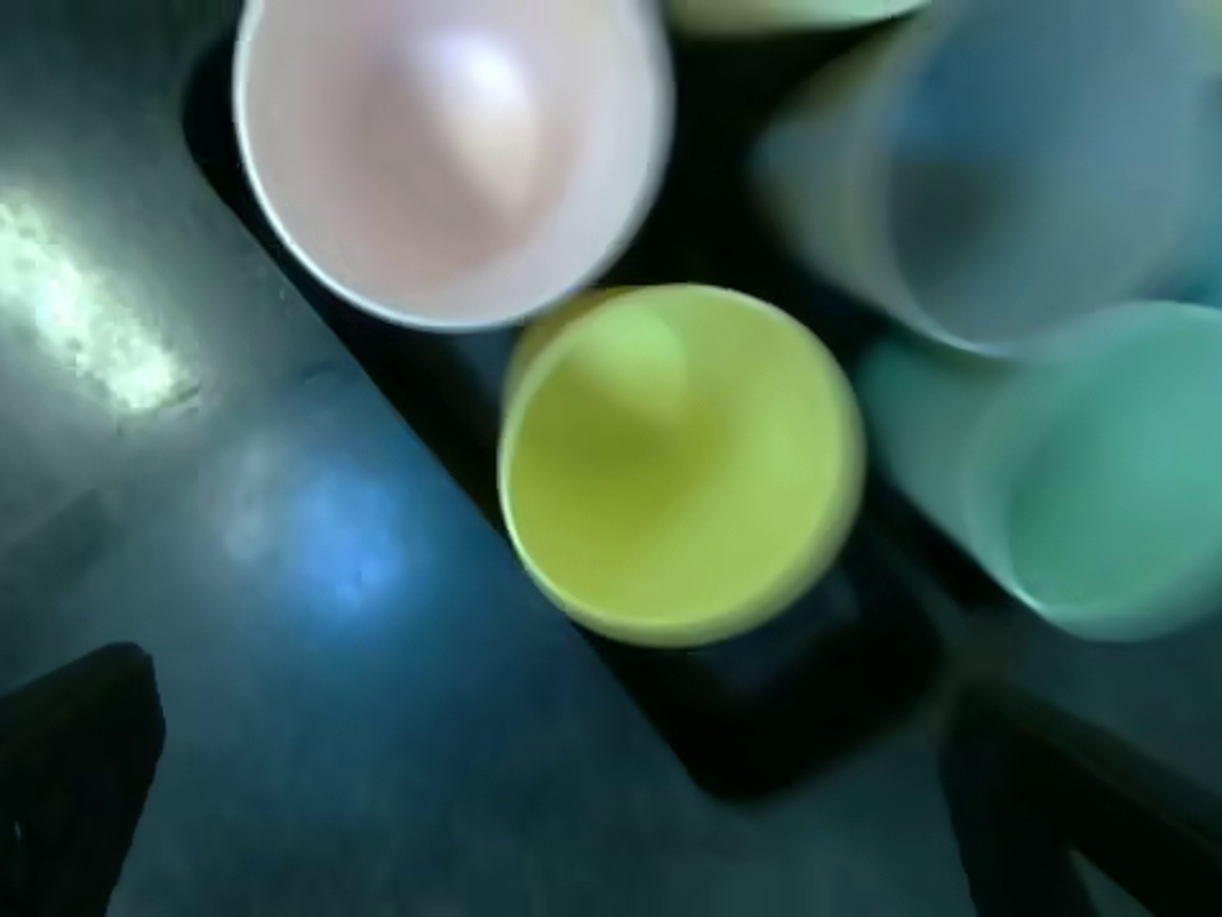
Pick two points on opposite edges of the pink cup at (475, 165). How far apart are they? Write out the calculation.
Physical size: about 7.3 cm
Opposite edges: (245, 165), (663, 165)
Size in pixels = 663 - 245 = 418 px
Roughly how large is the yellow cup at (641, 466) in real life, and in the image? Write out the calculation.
Physical size: about 7.4 cm
Opposite edges: (500, 466), (861, 466)
Size in pixels = 861 - 500 = 361 px
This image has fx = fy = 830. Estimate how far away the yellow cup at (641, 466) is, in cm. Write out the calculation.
Depth = focal length * physical size / size in pixels = 830 * 7.4 / 361 = 17.0 cm
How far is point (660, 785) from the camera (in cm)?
30.3
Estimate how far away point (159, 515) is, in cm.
25.1
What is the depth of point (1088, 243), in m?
0.185
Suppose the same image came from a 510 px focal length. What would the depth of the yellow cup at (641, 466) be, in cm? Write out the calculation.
Depth = focal length * physical size / size in pixels = 510 * 7.4 / 361 = 10.5 cm
